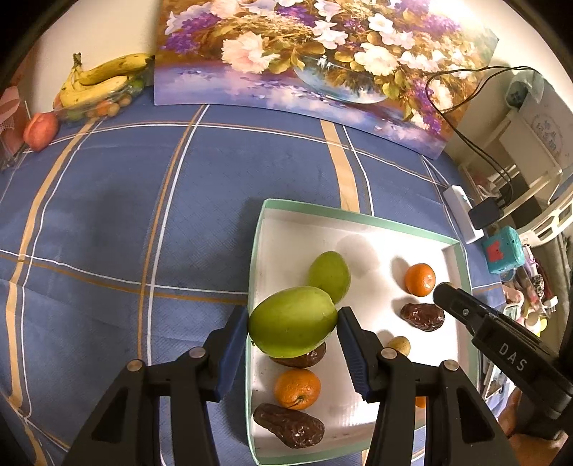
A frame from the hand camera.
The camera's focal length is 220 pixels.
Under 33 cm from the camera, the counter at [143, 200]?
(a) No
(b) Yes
(b) Yes
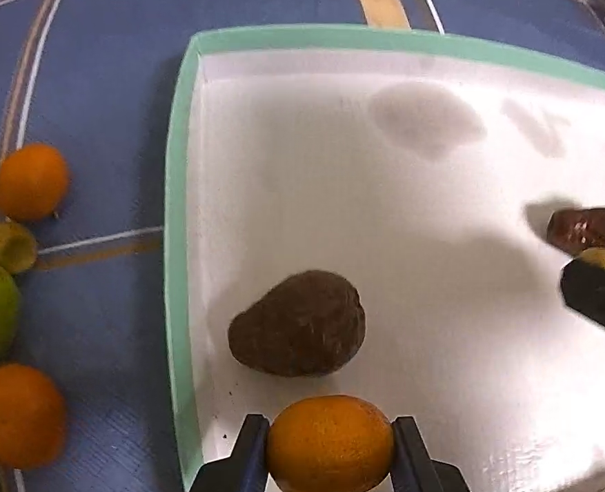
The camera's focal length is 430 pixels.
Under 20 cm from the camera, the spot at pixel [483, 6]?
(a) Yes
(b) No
(b) No
